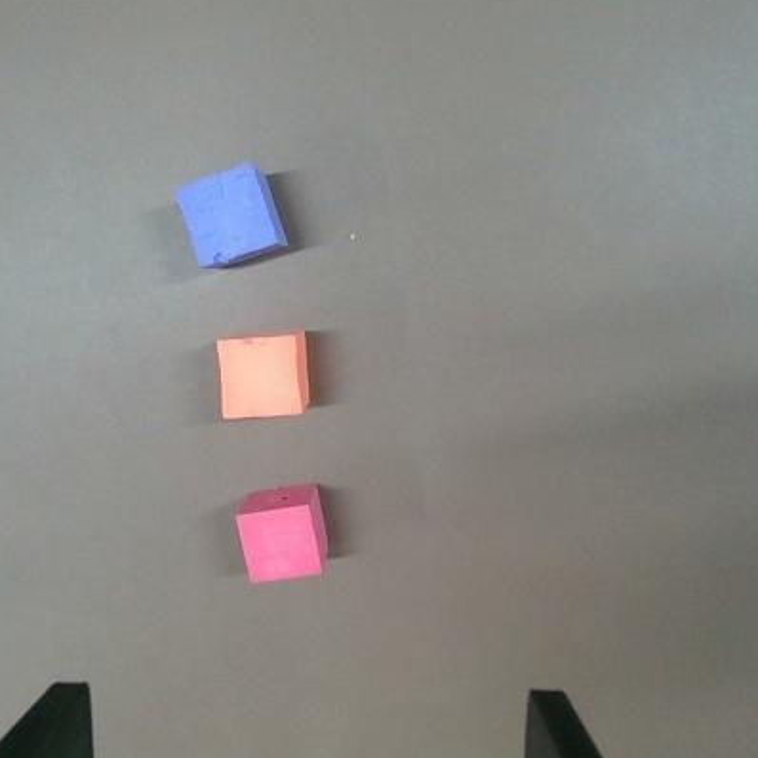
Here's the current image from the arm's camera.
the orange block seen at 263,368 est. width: 6.5 centimetres.
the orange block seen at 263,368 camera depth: 55.7 centimetres.
